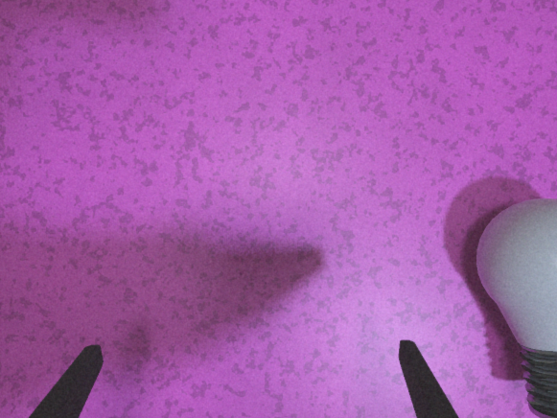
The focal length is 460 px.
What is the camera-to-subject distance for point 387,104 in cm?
19.1

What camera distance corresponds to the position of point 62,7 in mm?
191

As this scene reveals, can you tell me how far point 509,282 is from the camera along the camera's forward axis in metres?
0.156

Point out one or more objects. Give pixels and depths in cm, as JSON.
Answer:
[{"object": "bulb", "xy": [545, 300], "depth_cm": 15.0}]

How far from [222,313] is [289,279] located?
3.0 cm

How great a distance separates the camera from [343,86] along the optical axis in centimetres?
19.1

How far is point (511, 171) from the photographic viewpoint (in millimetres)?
191

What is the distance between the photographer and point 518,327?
16.3cm

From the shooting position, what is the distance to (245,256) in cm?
19.0

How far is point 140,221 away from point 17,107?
6.9 cm

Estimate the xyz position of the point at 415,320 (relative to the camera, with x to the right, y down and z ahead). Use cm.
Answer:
(5.7, 4.6, 19.0)

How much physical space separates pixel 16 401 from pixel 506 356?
20.2 cm

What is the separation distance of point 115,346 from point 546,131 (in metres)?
0.199

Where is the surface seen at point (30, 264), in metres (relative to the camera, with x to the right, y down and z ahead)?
(-0.101, 0.023, 0.190)

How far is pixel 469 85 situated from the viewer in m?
0.191
